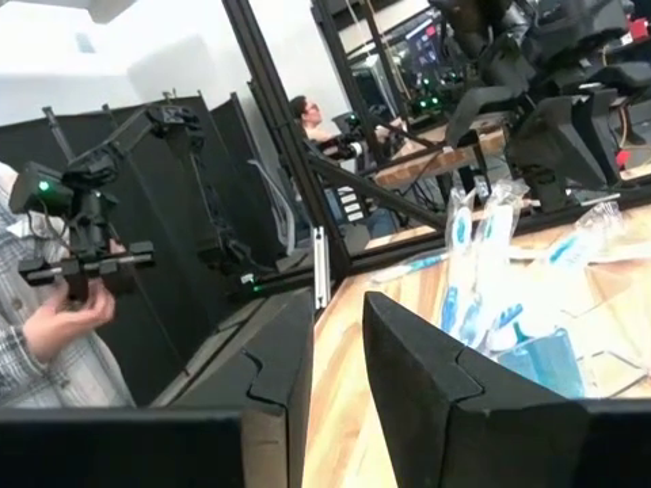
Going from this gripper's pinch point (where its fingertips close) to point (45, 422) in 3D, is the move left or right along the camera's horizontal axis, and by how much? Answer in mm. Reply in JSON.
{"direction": "left", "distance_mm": 27}

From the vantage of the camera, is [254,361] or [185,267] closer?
[254,361]

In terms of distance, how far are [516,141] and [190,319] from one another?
115.92 inches

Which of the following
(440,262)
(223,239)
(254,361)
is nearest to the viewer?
(254,361)

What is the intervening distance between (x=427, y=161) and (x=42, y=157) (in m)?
2.029

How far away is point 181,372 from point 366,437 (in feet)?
8.856

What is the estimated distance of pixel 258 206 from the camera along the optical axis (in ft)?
11.484

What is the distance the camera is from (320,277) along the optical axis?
2.504ft

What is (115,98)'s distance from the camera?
146.11 inches

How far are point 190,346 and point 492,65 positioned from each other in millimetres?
2932

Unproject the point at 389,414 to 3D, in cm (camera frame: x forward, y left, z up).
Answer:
(8.7, -1.2, -3.3)

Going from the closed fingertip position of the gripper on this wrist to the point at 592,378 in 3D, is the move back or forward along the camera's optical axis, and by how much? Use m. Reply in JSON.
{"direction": "forward", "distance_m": 0.260}

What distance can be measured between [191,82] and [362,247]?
131.10 inches

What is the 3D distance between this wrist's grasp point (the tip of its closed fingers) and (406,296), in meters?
0.557

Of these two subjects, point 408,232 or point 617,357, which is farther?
point 408,232

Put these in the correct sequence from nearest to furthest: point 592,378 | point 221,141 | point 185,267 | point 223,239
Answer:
point 592,378 → point 223,239 → point 185,267 → point 221,141

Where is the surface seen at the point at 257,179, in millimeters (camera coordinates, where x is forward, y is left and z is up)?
(3518, 553, 518)

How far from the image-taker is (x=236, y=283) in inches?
36.75

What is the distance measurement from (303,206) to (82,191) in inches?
14.60

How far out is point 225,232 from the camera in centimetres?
90.1

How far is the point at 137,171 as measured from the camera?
2.979m

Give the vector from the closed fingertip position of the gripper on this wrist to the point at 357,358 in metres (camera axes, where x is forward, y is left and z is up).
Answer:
(0.430, -0.033, -0.121)

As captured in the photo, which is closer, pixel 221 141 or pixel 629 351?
pixel 629 351

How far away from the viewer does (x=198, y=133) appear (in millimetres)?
932

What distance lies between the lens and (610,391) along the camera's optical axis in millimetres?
352

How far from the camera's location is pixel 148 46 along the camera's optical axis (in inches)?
146.37

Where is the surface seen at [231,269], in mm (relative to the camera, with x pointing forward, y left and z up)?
(921, 199, -52)
